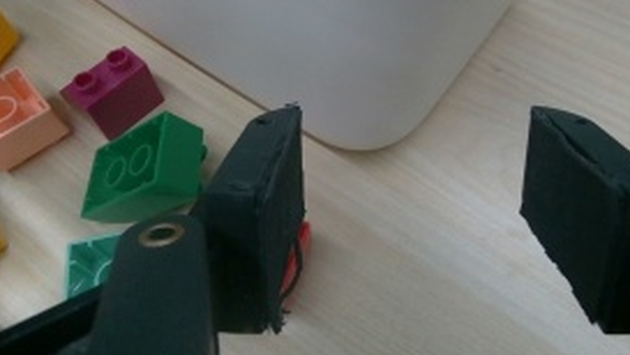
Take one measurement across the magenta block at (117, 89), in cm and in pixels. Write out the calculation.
True span ~ 3.1 cm
Edge pixels: (88, 114), (146, 65)
Span in the image = sqrt((146 - 88)**2 + (114 - 65)**2) = 76 px
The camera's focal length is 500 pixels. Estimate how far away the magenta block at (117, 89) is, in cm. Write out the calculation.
Depth = focal length * true span / span in the image = 500 * 3.1 / 76 = 20.4 cm
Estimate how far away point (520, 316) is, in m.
0.194
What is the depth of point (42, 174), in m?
0.217
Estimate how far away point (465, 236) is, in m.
0.212
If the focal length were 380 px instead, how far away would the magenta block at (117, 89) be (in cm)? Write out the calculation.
Depth = focal length * true span / span in the image = 380 * 3.1 / 76 = 15.5 cm
